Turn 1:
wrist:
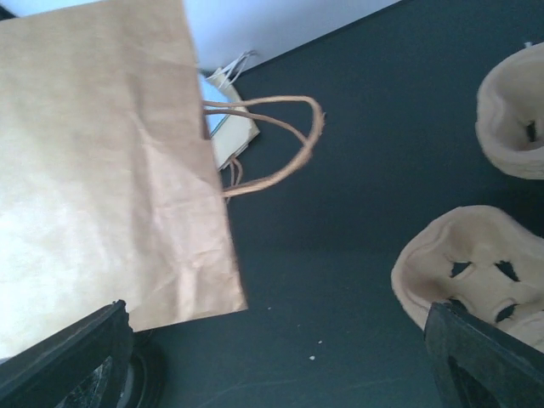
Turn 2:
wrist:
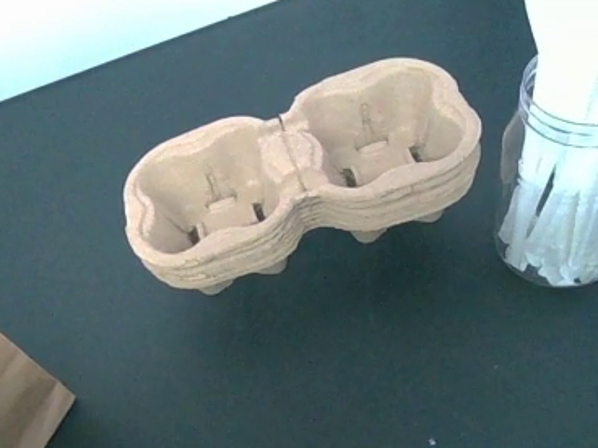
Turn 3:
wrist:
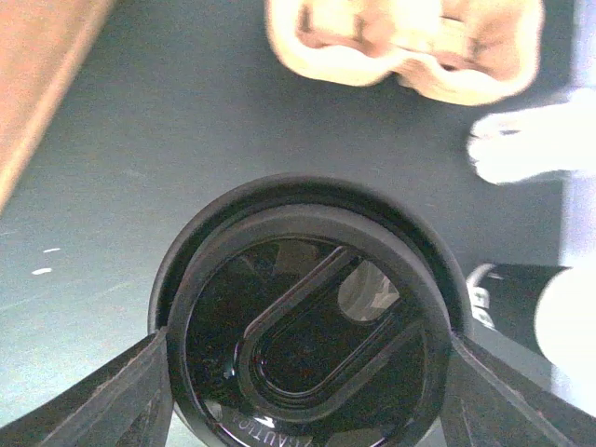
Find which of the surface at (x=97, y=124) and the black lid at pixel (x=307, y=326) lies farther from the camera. The surface at (x=97, y=124)
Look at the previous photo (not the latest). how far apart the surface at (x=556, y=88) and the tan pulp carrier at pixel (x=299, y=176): 14.6 centimetres
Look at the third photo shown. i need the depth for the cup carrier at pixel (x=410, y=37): 26.6 centimetres
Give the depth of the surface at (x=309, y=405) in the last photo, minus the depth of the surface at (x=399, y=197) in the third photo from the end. -25.8 centimetres
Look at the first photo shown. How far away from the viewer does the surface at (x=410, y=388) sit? 27.4 centimetres
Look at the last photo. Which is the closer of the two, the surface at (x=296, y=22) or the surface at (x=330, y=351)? The surface at (x=330, y=351)
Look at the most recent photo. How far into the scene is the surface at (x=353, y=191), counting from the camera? 9.6 centimetres
